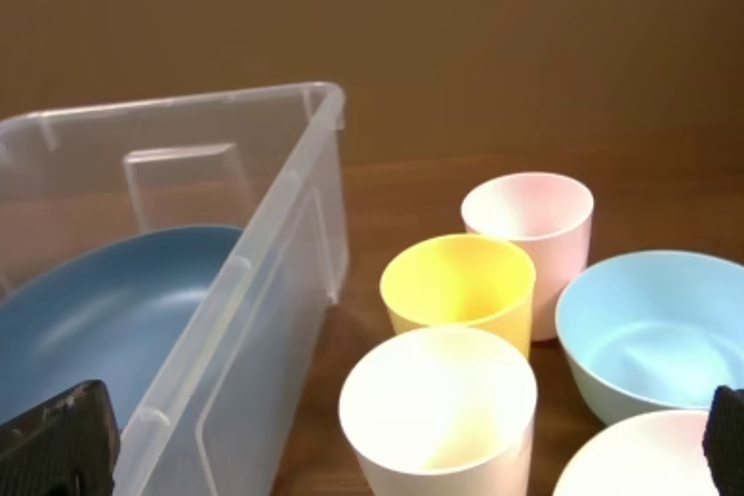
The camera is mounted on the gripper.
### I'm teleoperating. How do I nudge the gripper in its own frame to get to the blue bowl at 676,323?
Right: 14.5 cm, down: 15.3 cm, forward: 22.6 cm.

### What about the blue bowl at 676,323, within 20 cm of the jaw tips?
No.

